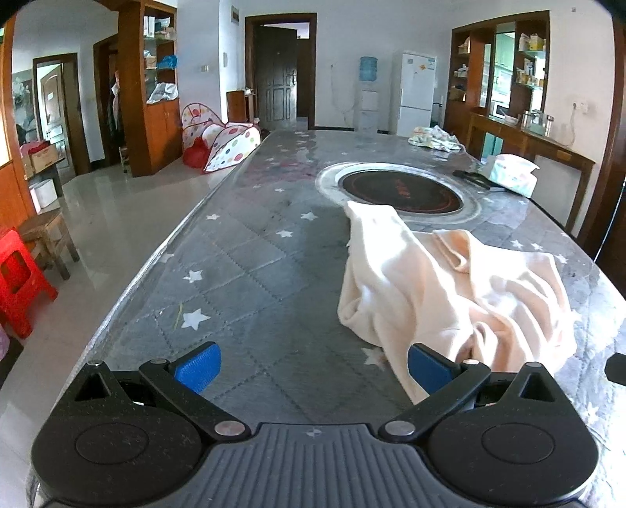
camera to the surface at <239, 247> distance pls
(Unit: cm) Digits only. 33
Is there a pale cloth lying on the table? Yes, a pale cream-pink cloth is lying bunched up on the table.
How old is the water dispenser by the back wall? I can't tell its age from the photo.
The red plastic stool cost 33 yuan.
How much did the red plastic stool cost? 33 yuan
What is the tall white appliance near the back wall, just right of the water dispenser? A refrigerator
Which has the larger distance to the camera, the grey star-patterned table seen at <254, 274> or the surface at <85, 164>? surface at <85, 164>
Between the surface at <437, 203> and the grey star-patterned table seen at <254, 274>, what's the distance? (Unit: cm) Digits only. 35
